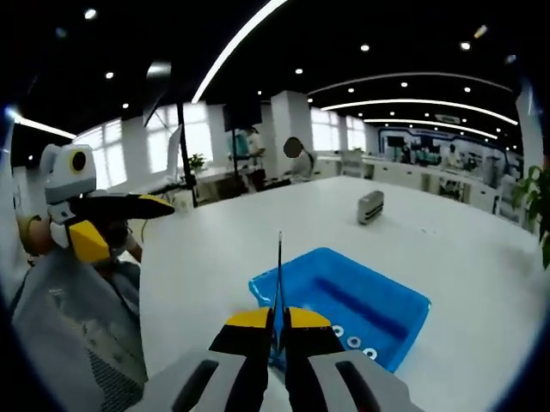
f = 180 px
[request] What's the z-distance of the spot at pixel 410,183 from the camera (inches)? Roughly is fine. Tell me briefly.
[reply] Seen from the camera, the spot at pixel 410,183 lies at a depth of 76 inches.
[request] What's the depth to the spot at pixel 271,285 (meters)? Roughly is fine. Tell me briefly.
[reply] The distance from the camera to the spot at pixel 271,285 is 0.20 meters.
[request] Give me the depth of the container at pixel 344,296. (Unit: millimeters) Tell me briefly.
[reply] Relative to the camera, the container at pixel 344,296 sits at a depth of 210 millimeters.
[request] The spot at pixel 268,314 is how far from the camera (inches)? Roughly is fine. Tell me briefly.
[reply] The spot at pixel 268,314 appears at a camera distance of 4 inches.
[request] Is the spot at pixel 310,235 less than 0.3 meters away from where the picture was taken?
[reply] no
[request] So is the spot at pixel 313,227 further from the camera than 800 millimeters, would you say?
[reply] no
